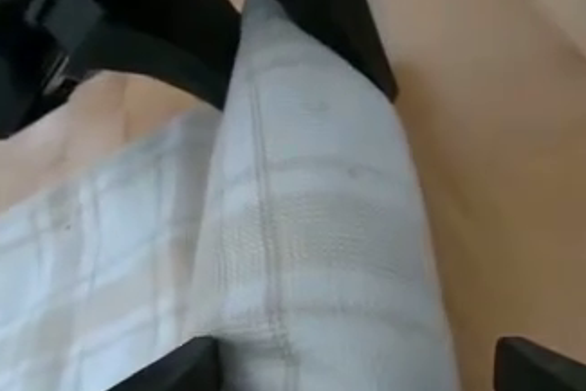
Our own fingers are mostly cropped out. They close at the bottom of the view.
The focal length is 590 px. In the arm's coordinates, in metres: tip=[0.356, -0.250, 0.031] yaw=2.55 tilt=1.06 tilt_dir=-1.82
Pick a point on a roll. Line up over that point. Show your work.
Roll: at (316, 267)
Spot straight below the gripper: (356, 374)
Gap right in the image ≈ -0.004 m
Gap up in the image ≈ 0.022 m
Image right, in the arm's axes = (cos(yaw), sin(yaw)) = (cos(2.55), sin(2.55)) = (-0.830, 0.558)
Image up, in the arm's axes = (-sin(yaw), cos(yaw)) = (-0.558, -0.830)
Move = gap right * image right + gap up * image up = -0.004 * (-0.830, 0.558) + 0.022 * (-0.558, -0.830) = (-0.009, -0.020) m
Target = tip + move = (0.356, -0.250) + (-0.009, -0.020) = (0.347, -0.270) m
Distance to move = sqrt((-0.009)^2 + (-0.020)^2) = 0.022 m
Lined up to begin with (within 0.02 m)? 0.022 >= 0.02, so no
